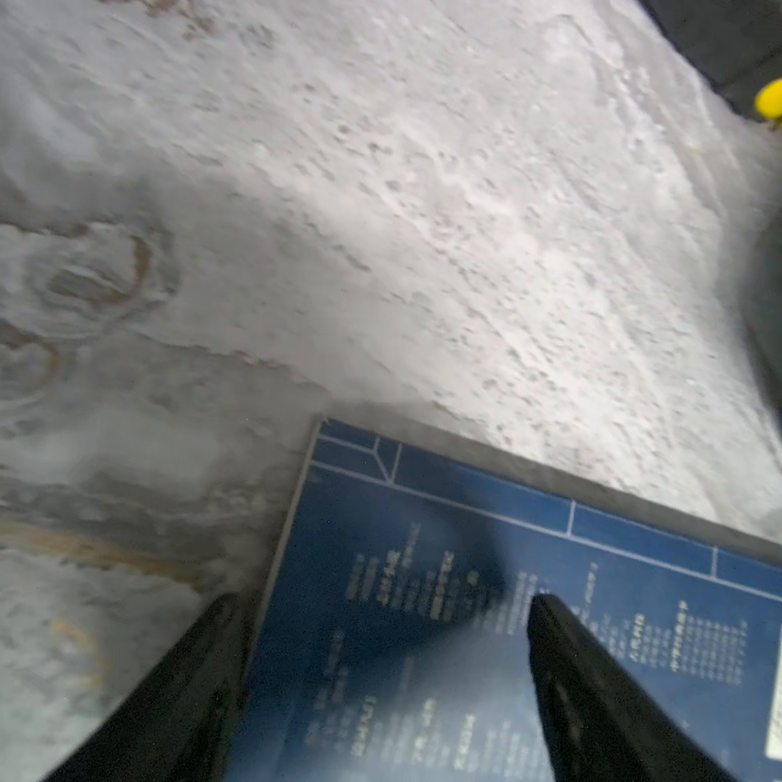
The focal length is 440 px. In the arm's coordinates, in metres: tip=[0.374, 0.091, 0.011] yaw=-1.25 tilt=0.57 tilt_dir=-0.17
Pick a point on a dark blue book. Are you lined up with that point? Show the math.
Dark blue book: pixel (451, 516)
Where the gripper would land: (396, 626)
Error right in the image ≈ 0.012 m
Error up in the image ≈ 0.021 m
Image right, in the arm's axes = (cos(yaw), sin(yaw)) = (cos(-1.25), sin(-1.25)) = (0.315, -0.949)
Image up, in the arm's axes = (-sin(yaw), cos(yaw)) = (0.949, 0.315)
Move = error right × image right + error up × image up = 0.012 × (0.315, -0.949) + 0.021 × (0.949, 0.315) = (0.024, -0.005) m
Goal = tip + move = (0.374, 0.091) + (0.024, -0.005) = (0.398, 0.086) m
Distance to move = √(0.024² + (-0.005)²) = 0.025 m
Lined up (within 0.02 m)? 0.025 ≥ 0.02, so no
